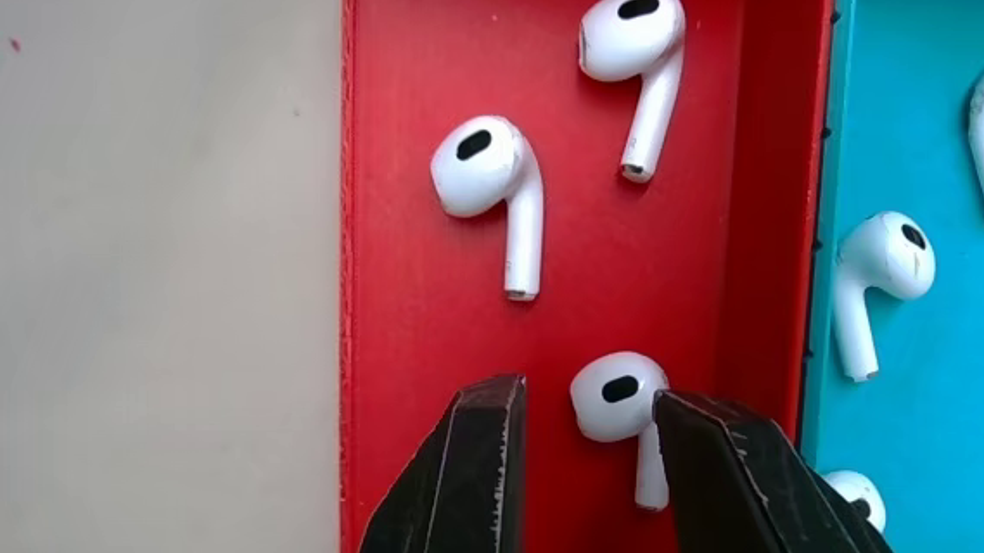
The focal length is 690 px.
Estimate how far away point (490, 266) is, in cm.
13.1
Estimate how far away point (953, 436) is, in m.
0.14
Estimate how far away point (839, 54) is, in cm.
11.0
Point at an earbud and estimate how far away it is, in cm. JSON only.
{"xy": [486, 165], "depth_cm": 12.0}
